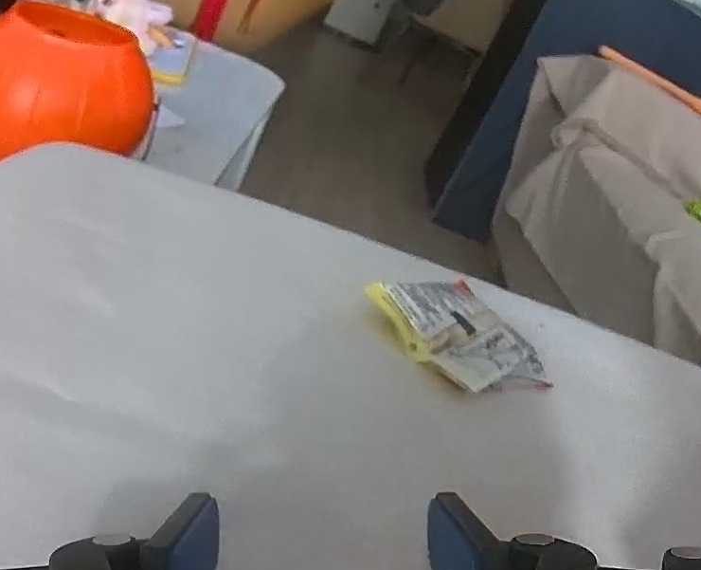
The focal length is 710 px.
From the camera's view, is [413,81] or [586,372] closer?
[586,372]

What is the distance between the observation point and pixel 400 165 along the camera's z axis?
2328 mm

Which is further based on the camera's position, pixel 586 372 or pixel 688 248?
pixel 688 248

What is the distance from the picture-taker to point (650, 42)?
5.548 ft

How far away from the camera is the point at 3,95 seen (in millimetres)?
416

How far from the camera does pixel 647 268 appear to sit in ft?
3.540

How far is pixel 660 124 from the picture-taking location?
1.599 meters

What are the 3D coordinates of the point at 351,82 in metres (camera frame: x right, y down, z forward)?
(0.011, -0.886, 3.031)

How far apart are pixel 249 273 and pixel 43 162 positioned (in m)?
0.111

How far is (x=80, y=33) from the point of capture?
0.479 metres

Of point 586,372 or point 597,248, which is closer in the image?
point 586,372

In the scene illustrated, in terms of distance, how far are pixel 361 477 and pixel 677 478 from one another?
0.179 metres

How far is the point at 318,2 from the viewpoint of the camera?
1.732 m

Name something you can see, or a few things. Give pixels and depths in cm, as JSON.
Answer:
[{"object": "table", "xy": [129, 376], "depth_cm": 21.0}]

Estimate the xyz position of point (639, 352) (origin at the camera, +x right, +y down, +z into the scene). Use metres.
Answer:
(0.177, 0.039, 0.408)

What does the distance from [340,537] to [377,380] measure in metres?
0.081

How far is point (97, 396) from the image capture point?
195 millimetres

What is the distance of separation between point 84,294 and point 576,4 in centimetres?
176.0
